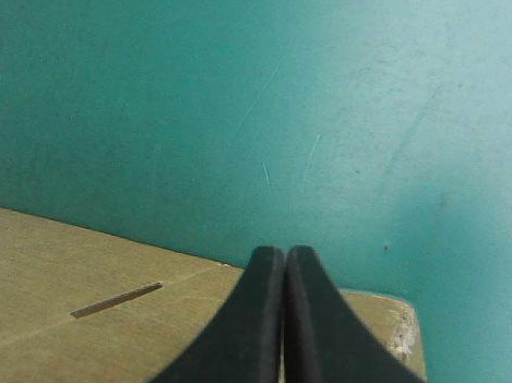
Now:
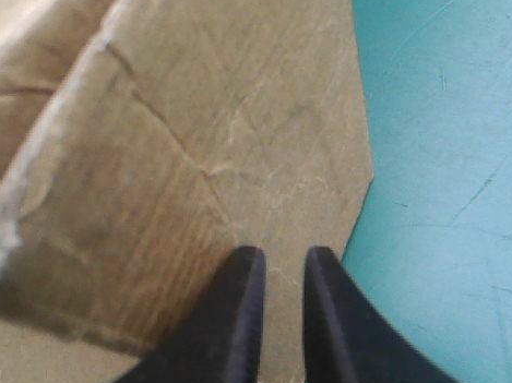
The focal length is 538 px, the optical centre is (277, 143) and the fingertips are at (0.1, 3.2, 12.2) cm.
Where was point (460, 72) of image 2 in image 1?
[277, 168]
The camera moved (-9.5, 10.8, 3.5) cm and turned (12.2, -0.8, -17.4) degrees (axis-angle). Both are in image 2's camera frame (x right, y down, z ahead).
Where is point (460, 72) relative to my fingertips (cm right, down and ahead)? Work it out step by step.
Match in image 1: (277, 168)
Lens distortion: small
Without the rotation = (277, 168) rotated by (-12.2, 0.8, 17.4) degrees = (259, 284)
Disparity in y = 284 - 72 = 212 px
Pixels from centre = 284 - 143 = 141 px
Depth = (focal length × move down - pixels from centre × move ahead) / disparity = (538 × 10.8 - 141 × 3.5) / 212 = (5810.4 - 493.5) / 212 = 5316.9 / 212 = 25.1 cm
Right of the camera = (x - centre x) × depth / focal length = (460 - 277) × 25.1 / 538 = 8.5 cm
Down from the camera = (y - centre y) × depth / focal length = (72 - 143) × 25.1 / 538 = -3.3 cm
From the fingertips = (right, down, depth) - fingertips = (8.5, -3.3, 25.1) - (0.1, 3.2, 12.2) = (8.4, -6.5, 12.9) cm
Between the fingers? no
